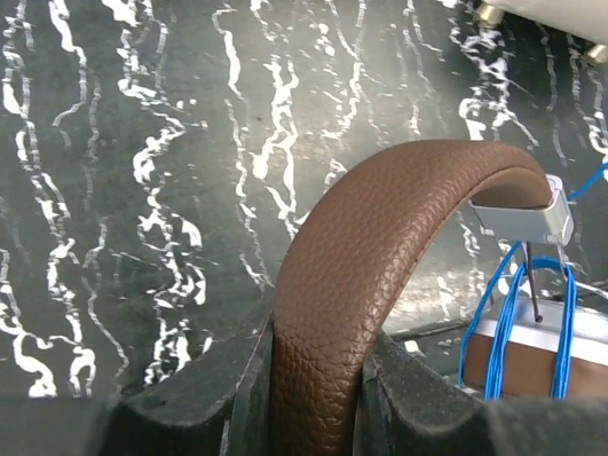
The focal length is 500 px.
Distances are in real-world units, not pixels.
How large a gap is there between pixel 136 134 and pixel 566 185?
1.415 feet

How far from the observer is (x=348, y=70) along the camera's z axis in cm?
48.1

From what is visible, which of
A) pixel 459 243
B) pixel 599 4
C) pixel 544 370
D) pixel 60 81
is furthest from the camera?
pixel 459 243

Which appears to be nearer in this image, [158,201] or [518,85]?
[158,201]

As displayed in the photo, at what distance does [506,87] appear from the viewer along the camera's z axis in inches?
19.71

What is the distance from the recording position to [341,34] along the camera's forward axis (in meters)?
0.481

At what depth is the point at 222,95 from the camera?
467 mm

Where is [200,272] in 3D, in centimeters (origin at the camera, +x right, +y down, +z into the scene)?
(-9.5, 4.1, 46.3)

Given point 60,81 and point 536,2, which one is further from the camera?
point 60,81

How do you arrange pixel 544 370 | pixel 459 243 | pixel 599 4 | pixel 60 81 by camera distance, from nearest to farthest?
pixel 544 370 → pixel 599 4 → pixel 60 81 → pixel 459 243

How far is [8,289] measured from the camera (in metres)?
0.443

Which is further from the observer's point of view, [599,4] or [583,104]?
[583,104]

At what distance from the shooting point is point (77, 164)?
17.77 inches

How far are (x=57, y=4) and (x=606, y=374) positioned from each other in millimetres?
500

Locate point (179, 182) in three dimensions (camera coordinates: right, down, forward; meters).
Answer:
(-0.114, -0.041, 0.461)

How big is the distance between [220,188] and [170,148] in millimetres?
58

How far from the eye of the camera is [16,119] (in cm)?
44.6

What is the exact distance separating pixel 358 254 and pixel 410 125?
41.2 centimetres

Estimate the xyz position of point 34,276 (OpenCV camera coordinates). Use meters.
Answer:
(-0.239, 0.044, 0.445)

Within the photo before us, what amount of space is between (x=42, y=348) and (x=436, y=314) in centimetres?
37.1

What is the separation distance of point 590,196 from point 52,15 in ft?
1.812

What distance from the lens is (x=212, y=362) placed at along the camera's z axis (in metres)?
0.091

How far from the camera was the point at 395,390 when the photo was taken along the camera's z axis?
79 mm
